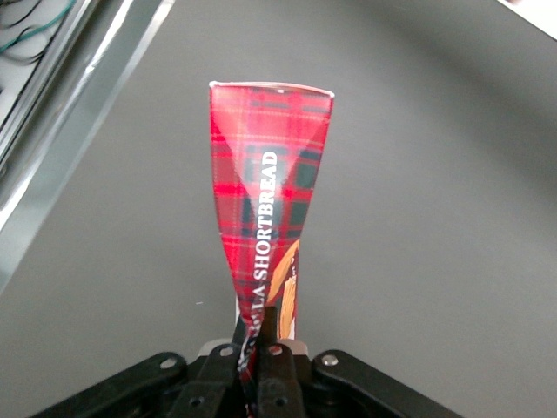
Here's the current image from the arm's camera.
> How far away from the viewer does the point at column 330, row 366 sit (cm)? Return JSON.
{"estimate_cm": 10.5}
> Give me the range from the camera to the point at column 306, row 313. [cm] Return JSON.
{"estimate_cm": 58.9}
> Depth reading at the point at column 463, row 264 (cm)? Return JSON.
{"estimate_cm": 57.6}
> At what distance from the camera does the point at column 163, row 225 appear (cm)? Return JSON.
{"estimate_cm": 58.0}
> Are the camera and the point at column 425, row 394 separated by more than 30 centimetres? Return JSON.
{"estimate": true}
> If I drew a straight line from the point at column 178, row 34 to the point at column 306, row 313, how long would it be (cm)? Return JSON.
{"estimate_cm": 51.7}
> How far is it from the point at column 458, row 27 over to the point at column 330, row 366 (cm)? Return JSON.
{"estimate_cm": 62.3}
